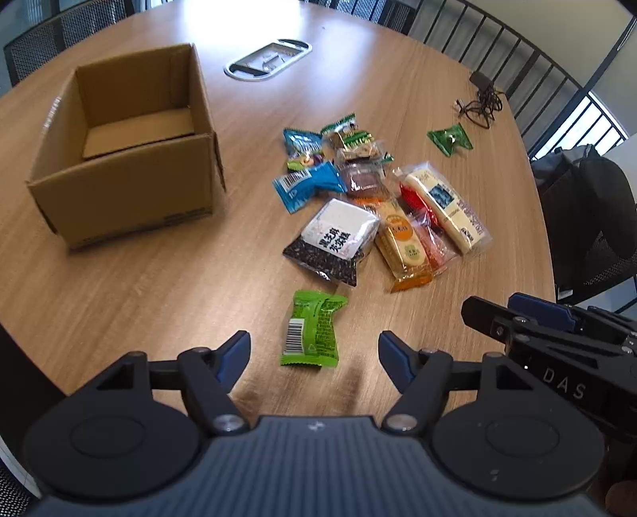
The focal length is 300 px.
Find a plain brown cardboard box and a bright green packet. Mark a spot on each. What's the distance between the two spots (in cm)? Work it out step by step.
Plain brown cardboard box: pixel (120, 159), depth: about 15.7 cm
Bright green packet: pixel (313, 328), depth: about 21.2 cm
Offset across the image: about 17.3 cm
Depth offset = 21.2 - 15.7 = 5.5 cm
Distance = sqrt(offset across the image^2 + depth offset^2) = sqrt(17.3^2 + 5.5^2) = 18.2 cm
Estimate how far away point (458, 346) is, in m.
0.26
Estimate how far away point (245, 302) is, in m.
0.23
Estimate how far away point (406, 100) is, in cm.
46.7
